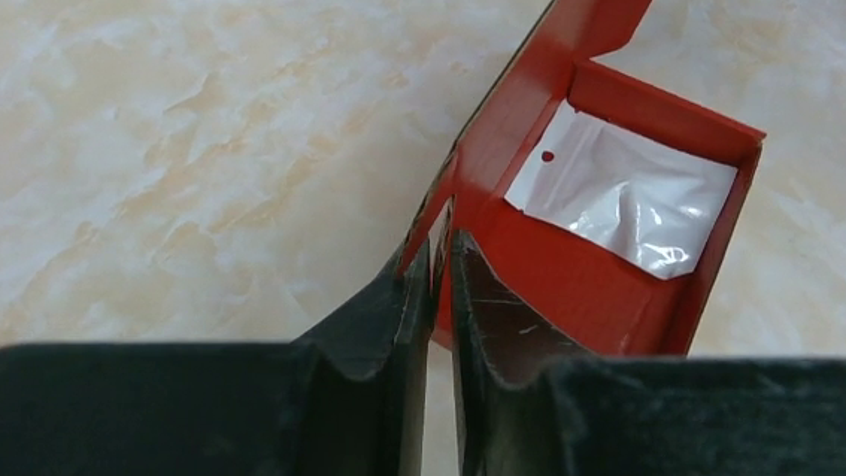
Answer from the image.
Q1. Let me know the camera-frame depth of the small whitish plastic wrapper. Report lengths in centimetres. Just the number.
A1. 24.0

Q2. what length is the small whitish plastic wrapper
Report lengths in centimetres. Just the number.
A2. 7.8

